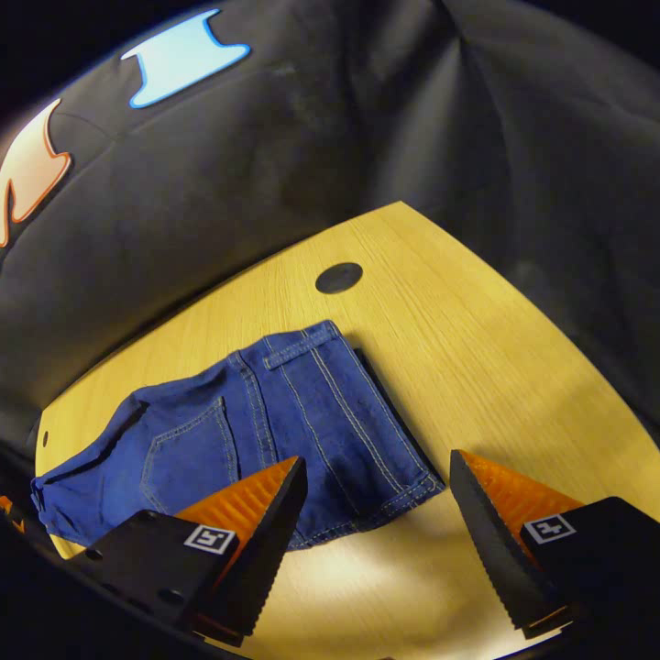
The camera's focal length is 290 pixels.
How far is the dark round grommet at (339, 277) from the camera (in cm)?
33.1
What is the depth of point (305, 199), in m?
0.382
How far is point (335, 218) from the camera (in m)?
0.421
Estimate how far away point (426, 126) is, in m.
0.341
